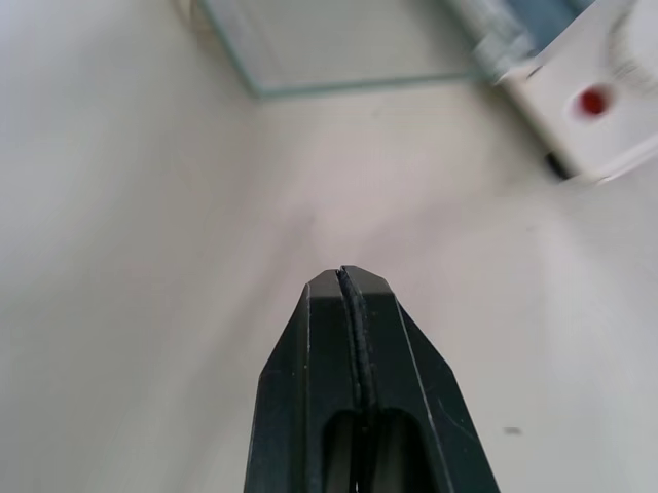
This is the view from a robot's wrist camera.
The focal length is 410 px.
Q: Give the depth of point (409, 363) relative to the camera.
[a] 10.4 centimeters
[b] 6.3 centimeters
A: [b] 6.3 centimeters
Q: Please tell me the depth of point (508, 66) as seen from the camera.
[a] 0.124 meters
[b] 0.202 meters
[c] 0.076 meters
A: [b] 0.202 meters
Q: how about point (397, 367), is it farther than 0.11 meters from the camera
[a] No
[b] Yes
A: [a] No
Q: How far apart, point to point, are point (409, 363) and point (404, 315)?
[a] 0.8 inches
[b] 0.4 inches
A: [b] 0.4 inches
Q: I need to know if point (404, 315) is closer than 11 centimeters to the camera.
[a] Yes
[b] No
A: [a] Yes
